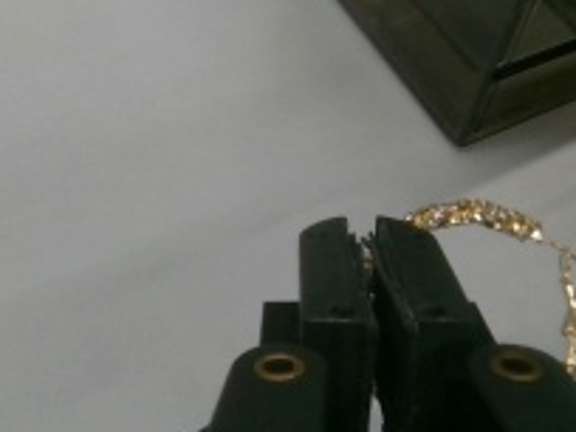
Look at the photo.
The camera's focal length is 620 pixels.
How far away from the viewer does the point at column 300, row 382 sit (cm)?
~6.8 centimetres
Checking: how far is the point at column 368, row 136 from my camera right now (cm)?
~22.9 centimetres
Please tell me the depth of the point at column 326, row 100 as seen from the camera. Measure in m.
~0.237 metres
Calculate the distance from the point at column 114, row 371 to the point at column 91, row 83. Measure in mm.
~115 millimetres
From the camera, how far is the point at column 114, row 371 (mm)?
~178 millimetres
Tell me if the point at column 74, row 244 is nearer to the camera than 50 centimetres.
yes
